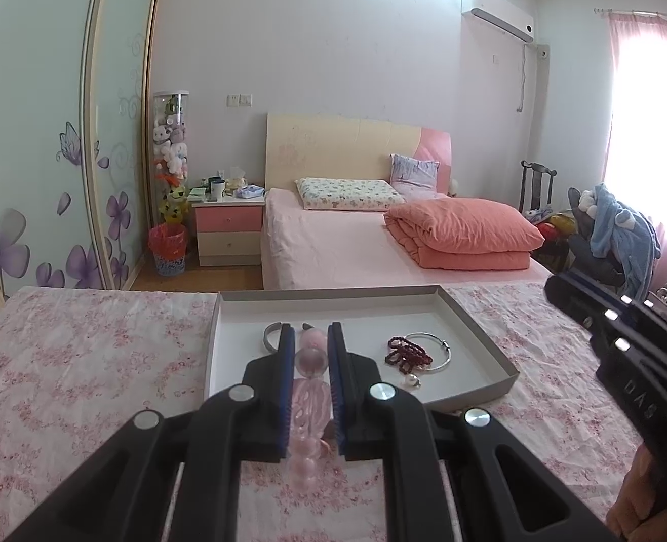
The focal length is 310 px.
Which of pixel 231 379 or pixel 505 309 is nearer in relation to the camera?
pixel 231 379

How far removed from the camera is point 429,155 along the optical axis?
233.0 centimetres

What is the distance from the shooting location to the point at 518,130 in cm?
251.7

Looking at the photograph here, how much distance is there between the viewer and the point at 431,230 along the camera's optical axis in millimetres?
1235

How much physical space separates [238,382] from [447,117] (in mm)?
2675

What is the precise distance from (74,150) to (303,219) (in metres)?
1.254

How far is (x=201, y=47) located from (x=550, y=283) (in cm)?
238.4

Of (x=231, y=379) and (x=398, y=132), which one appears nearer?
(x=231, y=379)

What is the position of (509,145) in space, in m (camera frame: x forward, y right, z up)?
(2.566, 1.784, 1.215)

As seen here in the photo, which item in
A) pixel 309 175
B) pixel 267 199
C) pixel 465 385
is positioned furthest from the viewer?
pixel 309 175

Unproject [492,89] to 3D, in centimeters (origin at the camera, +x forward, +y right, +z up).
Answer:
(226.1, 151.9, 164.7)

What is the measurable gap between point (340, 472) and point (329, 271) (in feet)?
3.326

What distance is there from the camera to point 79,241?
108.1 centimetres

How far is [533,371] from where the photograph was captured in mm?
347

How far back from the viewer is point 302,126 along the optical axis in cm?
202.8

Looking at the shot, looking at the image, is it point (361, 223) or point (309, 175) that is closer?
point (361, 223)

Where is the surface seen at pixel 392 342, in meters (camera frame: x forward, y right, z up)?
(0.391, 0.077, -0.092)

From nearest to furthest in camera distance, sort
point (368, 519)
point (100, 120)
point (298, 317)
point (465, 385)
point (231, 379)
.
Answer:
point (368, 519), point (231, 379), point (465, 385), point (298, 317), point (100, 120)

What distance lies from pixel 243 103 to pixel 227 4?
817mm

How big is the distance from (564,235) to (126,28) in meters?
3.304

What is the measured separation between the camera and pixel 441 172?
2.385 m

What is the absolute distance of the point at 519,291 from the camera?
55.3 cm

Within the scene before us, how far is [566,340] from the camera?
40.8 cm
